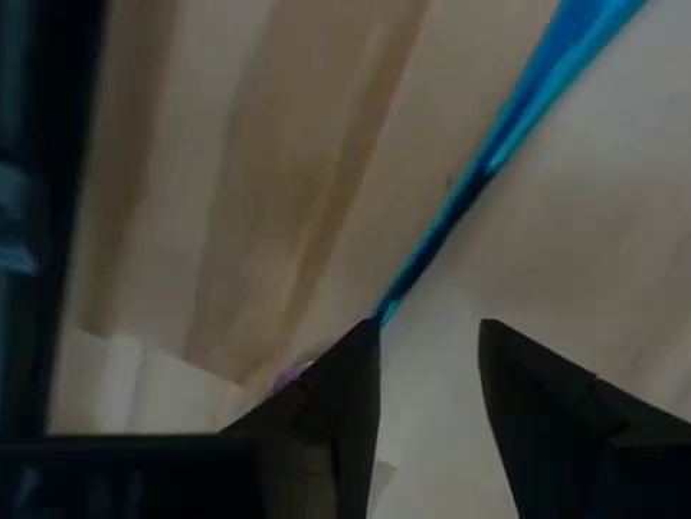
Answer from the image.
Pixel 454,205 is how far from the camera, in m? 0.099 m.
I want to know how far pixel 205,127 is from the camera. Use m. 0.106 m.
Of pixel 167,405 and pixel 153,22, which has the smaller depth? Pixel 153,22.
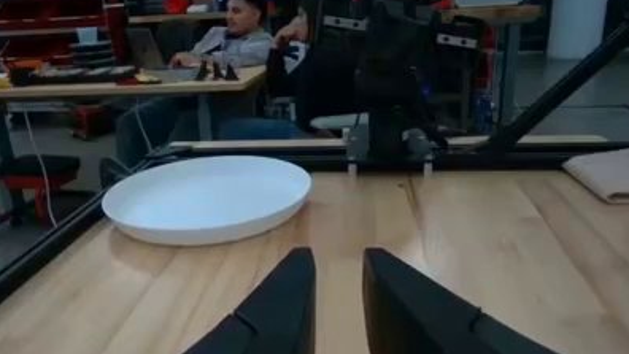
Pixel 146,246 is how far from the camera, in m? 0.556 m.
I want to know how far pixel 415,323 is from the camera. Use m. 0.073 m.
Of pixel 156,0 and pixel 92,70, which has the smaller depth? Pixel 92,70.
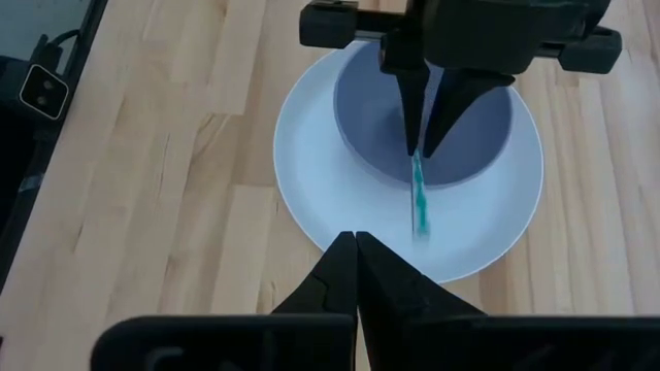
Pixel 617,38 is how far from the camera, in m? 0.188 m.
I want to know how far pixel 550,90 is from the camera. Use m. 0.373 m.
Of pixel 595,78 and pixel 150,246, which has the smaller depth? Pixel 150,246.
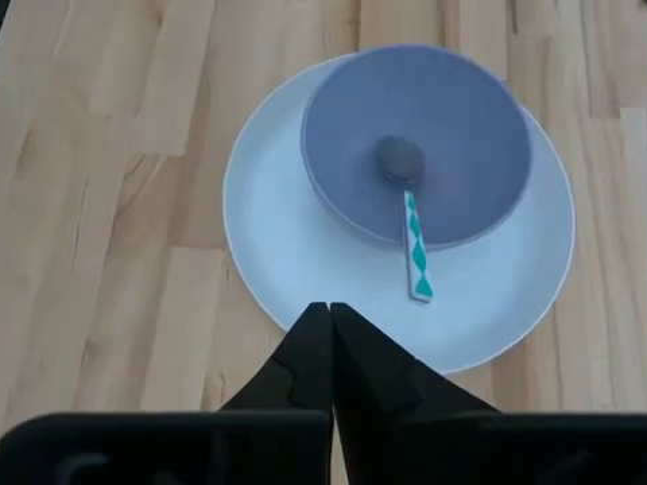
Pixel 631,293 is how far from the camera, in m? 0.348 m.
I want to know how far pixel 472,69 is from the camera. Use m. 0.308 m.
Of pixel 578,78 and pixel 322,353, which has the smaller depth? Pixel 322,353.
